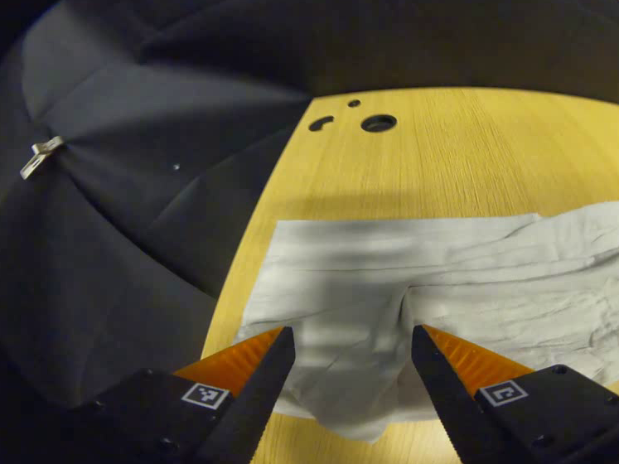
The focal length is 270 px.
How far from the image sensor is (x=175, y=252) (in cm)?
53.7

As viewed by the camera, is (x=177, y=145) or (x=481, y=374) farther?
(x=177, y=145)

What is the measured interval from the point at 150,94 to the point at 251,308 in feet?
1.414

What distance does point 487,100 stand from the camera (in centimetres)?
31.7

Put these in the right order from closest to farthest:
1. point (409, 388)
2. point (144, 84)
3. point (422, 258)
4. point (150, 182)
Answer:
point (409, 388) < point (422, 258) < point (144, 84) < point (150, 182)

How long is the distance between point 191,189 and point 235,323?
374mm

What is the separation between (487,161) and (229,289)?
33.2 centimetres

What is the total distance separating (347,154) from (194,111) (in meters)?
0.304

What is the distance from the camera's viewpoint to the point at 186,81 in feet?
1.170

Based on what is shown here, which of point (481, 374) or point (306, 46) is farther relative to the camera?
point (306, 46)

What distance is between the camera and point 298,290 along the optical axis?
23.4 centimetres

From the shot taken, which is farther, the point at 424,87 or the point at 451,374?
the point at 424,87

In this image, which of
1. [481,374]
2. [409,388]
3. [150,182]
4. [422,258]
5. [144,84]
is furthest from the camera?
[150,182]

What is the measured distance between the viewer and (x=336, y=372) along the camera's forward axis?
0.174 metres

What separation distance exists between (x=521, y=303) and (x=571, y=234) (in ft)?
0.324

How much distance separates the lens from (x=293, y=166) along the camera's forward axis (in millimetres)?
356

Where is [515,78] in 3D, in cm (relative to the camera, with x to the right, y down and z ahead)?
(35.2, -30.7, 28.4)

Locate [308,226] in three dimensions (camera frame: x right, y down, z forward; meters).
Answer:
(-0.001, -0.006, 0.276)

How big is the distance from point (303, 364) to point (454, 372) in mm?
134

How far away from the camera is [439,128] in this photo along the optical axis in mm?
310

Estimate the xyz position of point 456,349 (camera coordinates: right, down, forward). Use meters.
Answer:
(0.067, 0.066, 0.102)

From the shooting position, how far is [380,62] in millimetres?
354

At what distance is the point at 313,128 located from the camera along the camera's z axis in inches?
16.04
